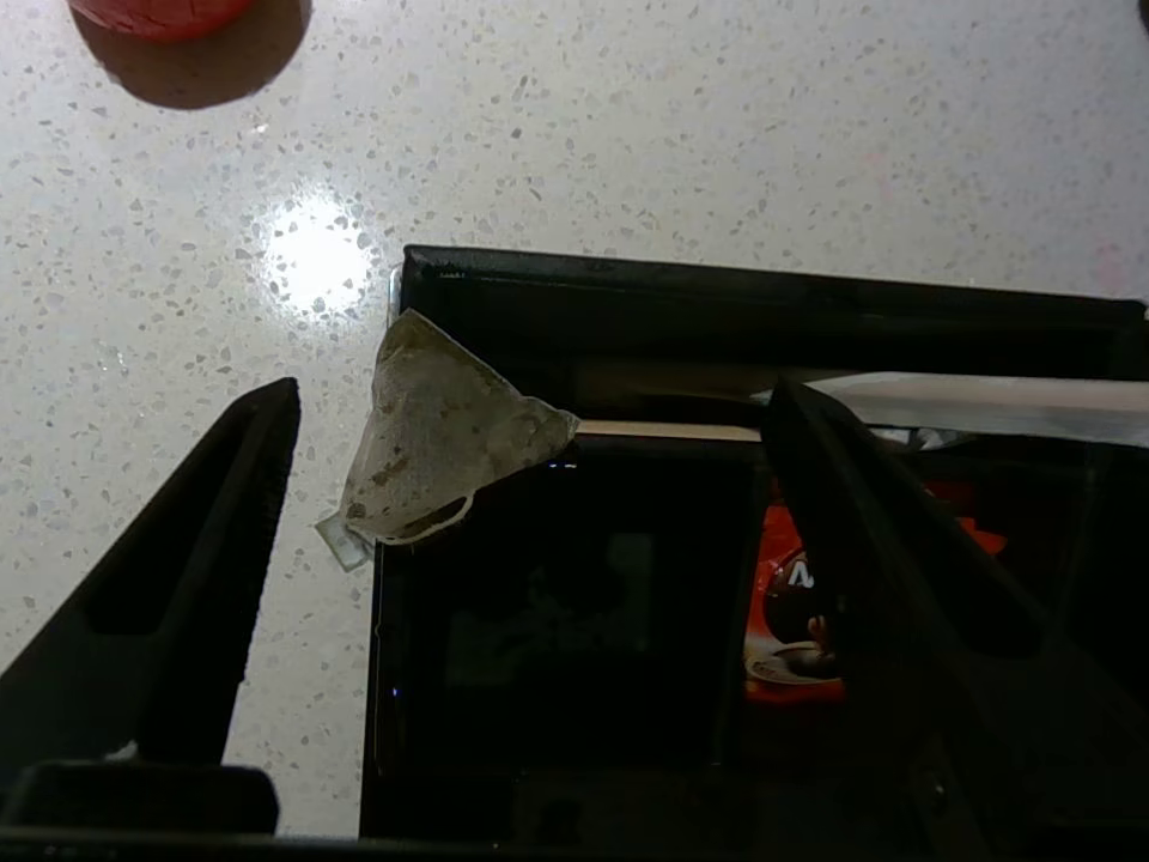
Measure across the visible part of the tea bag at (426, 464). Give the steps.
Actual span ≈ 3.8 cm
Edge pixels: (378, 539), (490, 368)
Span in pixels = √((490 - 378)² + (539 - 368)²) = 204 px
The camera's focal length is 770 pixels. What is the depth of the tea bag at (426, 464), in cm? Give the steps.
Depth = focal length × actual span / span in pixels = 770 × 3.8 / 204 = 14.3 cm
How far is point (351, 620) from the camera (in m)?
0.236
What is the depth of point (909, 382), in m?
0.184
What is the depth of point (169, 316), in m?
0.237
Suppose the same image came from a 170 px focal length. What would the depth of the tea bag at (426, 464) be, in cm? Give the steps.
Depth = focal length × actual span / span in pixels = 170 × 3.8 / 204 = 3.2 cm
